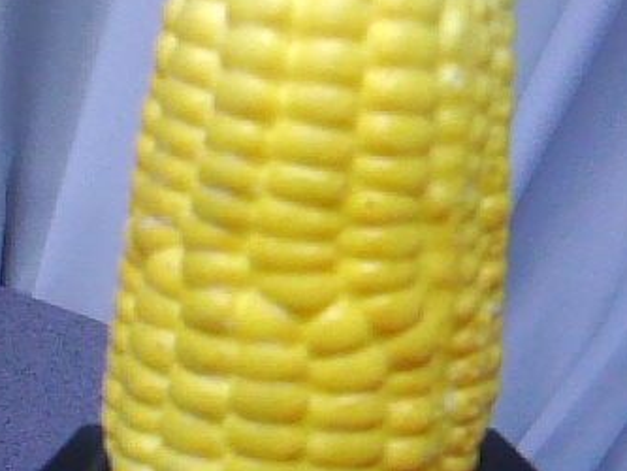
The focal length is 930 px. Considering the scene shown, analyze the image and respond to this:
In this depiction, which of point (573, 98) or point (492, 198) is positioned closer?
point (492, 198)

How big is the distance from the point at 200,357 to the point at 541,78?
1.943 feet

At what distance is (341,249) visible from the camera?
9.1 cm

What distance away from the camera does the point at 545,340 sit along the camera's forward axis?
29.42 inches

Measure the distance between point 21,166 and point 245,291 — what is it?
27.75 inches

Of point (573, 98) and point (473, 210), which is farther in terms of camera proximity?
point (573, 98)

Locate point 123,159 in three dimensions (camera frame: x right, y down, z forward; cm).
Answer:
(-15.0, -6.0, 73.0)

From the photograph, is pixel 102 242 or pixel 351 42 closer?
pixel 351 42

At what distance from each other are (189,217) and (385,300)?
2.2 cm

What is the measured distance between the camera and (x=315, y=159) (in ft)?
0.29

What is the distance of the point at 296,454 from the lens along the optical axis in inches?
3.49

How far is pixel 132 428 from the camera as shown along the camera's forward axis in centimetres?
9.8

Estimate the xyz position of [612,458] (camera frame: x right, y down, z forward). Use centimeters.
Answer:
(24.6, 18.4, 76.5)

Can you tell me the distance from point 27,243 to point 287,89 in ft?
2.44

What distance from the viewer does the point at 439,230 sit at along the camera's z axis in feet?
0.30

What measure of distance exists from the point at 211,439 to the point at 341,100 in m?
0.04

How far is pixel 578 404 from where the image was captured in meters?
0.75

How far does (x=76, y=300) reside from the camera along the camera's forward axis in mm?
799

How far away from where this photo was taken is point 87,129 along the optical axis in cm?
71.7

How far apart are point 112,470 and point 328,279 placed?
3.4 centimetres

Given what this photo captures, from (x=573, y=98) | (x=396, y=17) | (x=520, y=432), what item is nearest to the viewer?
(x=396, y=17)

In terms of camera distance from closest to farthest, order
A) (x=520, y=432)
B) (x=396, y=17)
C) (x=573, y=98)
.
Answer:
1. (x=396, y=17)
2. (x=573, y=98)
3. (x=520, y=432)

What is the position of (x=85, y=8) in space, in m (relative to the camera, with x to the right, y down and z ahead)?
(-0.167, -0.167, 0.683)
